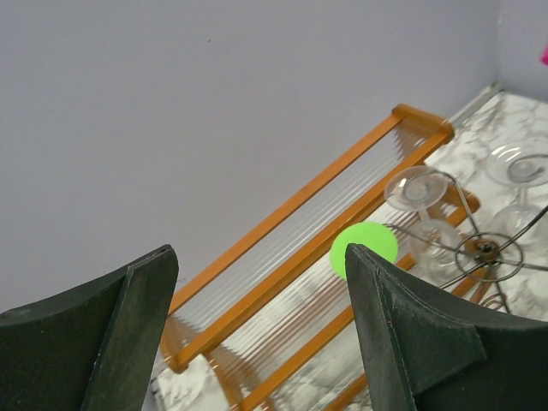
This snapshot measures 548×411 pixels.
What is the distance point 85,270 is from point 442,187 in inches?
23.15

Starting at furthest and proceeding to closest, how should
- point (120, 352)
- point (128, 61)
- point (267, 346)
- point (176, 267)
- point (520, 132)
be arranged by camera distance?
1. point (520, 132)
2. point (267, 346)
3. point (128, 61)
4. point (176, 267)
5. point (120, 352)

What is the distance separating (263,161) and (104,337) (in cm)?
59.5

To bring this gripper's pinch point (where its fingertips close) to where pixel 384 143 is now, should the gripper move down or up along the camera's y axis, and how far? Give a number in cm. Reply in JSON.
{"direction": "up", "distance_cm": 12.3}

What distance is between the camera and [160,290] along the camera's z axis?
0.416 feet

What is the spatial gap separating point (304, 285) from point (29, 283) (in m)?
0.515

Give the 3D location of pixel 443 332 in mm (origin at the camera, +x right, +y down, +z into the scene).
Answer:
(32, 24, 64)

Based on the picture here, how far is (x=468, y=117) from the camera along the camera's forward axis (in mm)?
849

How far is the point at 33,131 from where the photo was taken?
45.3 centimetres

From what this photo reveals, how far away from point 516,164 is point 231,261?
0.642 metres

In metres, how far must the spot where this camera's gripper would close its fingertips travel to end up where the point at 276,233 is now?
0.349

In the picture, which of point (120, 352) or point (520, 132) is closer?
point (120, 352)

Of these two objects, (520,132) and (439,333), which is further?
(520,132)

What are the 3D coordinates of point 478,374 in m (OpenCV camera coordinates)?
(0.034, 0.028, 0.057)

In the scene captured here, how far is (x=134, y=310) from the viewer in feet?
0.338

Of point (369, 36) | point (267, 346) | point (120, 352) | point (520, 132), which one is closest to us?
point (120, 352)

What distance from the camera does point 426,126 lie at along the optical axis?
48.5 centimetres

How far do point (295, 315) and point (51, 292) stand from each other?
18.23 inches

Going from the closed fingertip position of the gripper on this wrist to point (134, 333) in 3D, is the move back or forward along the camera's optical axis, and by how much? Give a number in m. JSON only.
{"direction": "back", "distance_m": 0.047}

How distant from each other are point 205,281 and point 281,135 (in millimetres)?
321

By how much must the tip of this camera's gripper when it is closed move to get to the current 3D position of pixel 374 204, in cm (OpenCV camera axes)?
(13.8, -2.6, 30.2)

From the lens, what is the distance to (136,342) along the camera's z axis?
0.105 m

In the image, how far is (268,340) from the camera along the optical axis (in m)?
0.703

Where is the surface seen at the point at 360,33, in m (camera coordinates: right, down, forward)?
(0.155, -0.329, 0.622)

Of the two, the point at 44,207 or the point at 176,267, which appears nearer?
the point at 176,267

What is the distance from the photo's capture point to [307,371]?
637 millimetres

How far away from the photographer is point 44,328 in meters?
0.064
